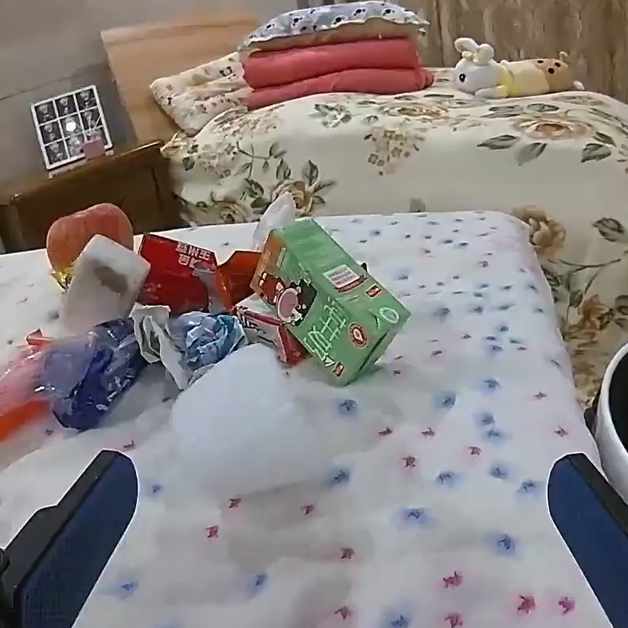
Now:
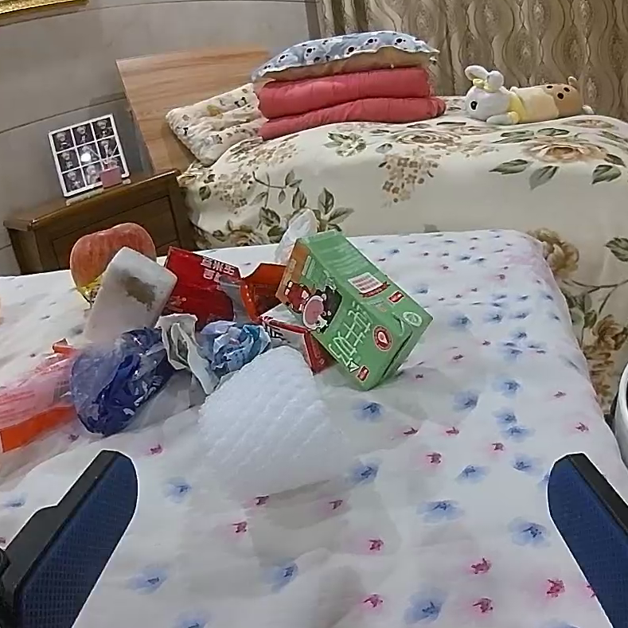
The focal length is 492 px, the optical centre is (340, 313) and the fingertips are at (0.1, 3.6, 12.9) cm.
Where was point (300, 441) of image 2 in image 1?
[273, 442]
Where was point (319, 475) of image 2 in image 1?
[292, 478]
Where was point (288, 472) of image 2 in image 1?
[260, 474]
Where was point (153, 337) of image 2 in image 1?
[126, 328]
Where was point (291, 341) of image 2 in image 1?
[266, 333]
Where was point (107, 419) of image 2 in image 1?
[81, 415]
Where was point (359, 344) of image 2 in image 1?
[334, 339]
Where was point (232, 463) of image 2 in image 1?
[205, 464]
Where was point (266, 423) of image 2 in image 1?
[238, 423]
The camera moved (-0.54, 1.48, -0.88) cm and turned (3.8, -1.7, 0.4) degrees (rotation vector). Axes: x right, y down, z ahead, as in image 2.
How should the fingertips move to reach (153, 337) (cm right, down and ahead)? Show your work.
In image 1: (126, 328)
Lens distortion: noticeable, but triangulation still works here
Corrected for the turn = (126, 328) rotated by (-3.8, 1.7, -0.4) degrees = (142, 362)
Shift in y = 362 − 337 = 25 px
Pixels from centre = 362 − 313 = 49 px
Depth = (focal length × move down − pixels from centre × move ahead) / shift = (492 × 1.48 − 49 × (-0.88)) / 25 = (728.16 − (-43.12)) / 25 = 771.28 / 25 = 30.9 cm
Right of the camera ≈ -12.4 cm
Down from the camera ≈ 1.6 cm
From the fingertips = (right, down, depth) − fingertips = (-12.4, 1.6, 30.9) − (0.1, 3.6, 12.9) = (-12.5, -2.0, 18.0) cm
Is that point where the fingertips would close? no
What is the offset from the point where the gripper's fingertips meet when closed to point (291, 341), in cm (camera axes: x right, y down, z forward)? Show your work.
In image 1: (266, 333)
Lens distortion: small
Corrected for the turn = (266, 333) rotated by (-3.8, 1.7, -0.4) degrees = (281, 366)
Shift in y = 366 − 341 = 25 px
Pixels from centre = 366 − 313 = 53 px
Depth = (focal length × move down − pixels from centre × move ahead) / shift = (492 × 1.48 − 53 × (-0.88)) / 25 = (728.16 − (-46.64)) / 25 = 774.8 / 25 = 31.0 cm
Right of the camera = (x − centre x) × depth / focal length = (291 − 340) × 31.0 / 492 = -3.1 cm
Down from the camera = (y − centre y) × depth / focal length = (341 − 313) × 31.0 / 492 = 1.8 cm
From the fingertips = (right, down, depth) − fingertips = (-3.1, 1.8, 31.0) − (0.1, 3.6, 12.9) = (-3.2, -1.8, 18.1) cm
Is that point where the fingertips would close? no
